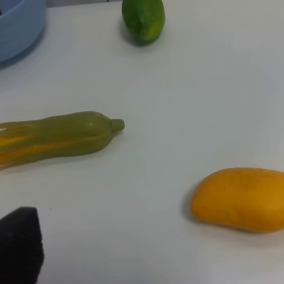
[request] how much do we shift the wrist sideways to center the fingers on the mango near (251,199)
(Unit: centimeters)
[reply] Roughly 6.4 cm to the right.
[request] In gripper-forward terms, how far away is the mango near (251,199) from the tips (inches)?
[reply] Roughly 7.4 in ahead of the tips.
